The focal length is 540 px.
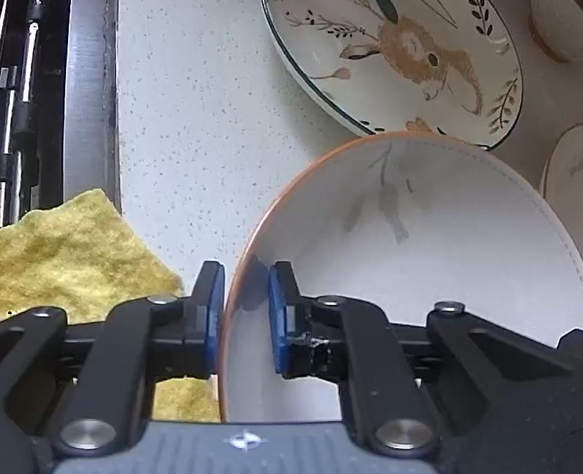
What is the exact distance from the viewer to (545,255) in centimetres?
22.1

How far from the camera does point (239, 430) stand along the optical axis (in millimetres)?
66

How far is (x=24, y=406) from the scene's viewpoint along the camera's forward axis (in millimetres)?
70

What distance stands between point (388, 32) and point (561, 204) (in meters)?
0.160

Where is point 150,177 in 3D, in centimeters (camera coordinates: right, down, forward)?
(-6.3, -2.6, 23.2)

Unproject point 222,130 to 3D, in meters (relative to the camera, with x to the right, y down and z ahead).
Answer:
(-0.033, -0.051, 0.254)

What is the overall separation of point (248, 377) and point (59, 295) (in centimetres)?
9.5

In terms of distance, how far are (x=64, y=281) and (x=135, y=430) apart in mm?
155

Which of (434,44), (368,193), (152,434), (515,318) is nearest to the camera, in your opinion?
(152,434)

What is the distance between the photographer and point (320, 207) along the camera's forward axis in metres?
0.184

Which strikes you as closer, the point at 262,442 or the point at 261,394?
the point at 262,442

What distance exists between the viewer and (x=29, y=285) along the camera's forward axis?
206 millimetres

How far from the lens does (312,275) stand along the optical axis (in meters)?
0.189

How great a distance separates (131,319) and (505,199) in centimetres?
17.6

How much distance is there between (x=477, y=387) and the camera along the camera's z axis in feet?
0.245

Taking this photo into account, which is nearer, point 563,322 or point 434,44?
point 563,322

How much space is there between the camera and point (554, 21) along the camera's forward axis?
34.8 centimetres

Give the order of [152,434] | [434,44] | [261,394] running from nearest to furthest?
[152,434] < [261,394] < [434,44]

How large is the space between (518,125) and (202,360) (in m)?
0.317

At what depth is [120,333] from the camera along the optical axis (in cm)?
8.9

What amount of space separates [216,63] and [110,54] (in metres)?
0.055

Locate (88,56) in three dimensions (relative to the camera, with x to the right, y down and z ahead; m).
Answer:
(-0.098, -0.086, 0.236)

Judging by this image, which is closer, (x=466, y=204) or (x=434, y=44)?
(x=466, y=204)
